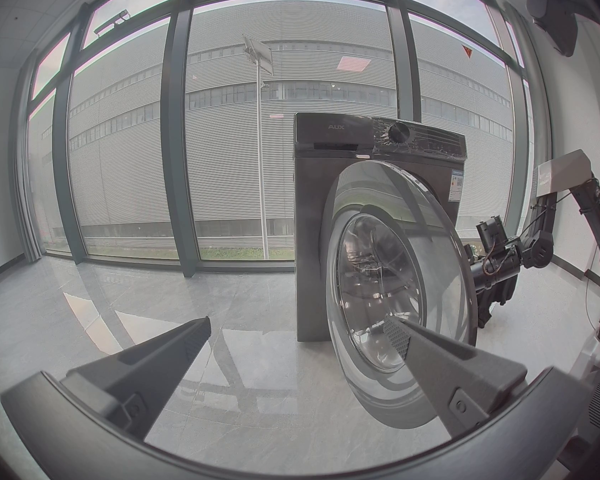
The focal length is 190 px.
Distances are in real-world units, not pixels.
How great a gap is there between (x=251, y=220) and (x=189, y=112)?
32.22 inches

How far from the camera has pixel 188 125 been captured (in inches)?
36.30

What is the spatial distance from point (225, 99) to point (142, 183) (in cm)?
82.9

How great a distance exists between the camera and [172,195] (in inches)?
37.10

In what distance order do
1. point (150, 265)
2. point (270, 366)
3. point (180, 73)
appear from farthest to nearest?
point (150, 265)
point (180, 73)
point (270, 366)

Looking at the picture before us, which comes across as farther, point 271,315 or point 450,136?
point 271,315

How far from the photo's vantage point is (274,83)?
2.825 ft

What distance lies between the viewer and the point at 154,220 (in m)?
1.135

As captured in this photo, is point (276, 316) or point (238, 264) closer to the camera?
point (276, 316)

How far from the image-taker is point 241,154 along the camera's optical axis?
101.9cm

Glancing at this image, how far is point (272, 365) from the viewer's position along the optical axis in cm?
62.3

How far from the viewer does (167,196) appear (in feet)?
3.090

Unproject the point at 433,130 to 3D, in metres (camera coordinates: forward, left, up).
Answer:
(0.431, -0.409, 0.323)

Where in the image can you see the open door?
(392, 288)

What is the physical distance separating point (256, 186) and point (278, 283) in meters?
0.624

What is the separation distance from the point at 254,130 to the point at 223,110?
0.238 meters

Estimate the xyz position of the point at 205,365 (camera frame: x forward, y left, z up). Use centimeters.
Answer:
(58.8, 35.8, -49.2)

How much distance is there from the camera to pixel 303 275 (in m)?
0.583
